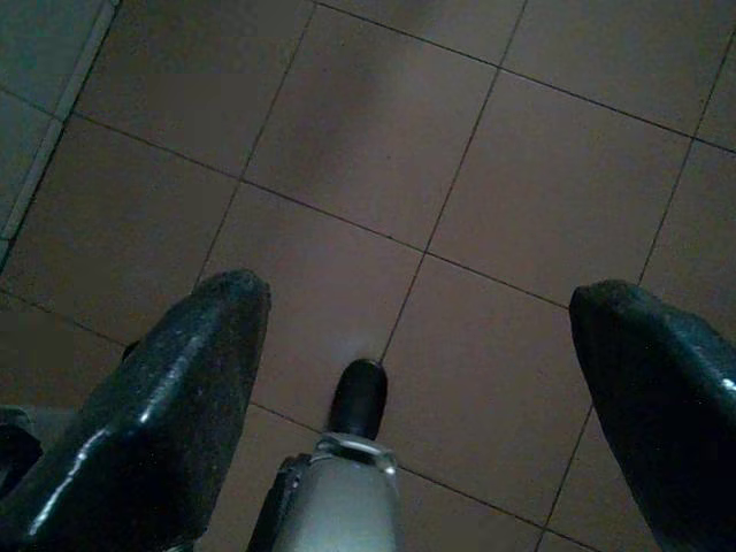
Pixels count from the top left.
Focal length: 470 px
> How far is the surface at <437, 338> from me, looking through this camera? Round it. Answer in a sentence.
The camera is 25 inches from the surface at <437, 338>.
> More than 40 inches between the camera and the surface at <521, 515>? Return a boolean.
false
> How far off is the surface at <155, 335> from whoever took this picture? Round it. Tell me briefly.
Somewhere near 3 inches.
> how far the surface at <178, 480> from the surface at <538, 99>
Round it. Tell me briefly.
Just about 28 inches.
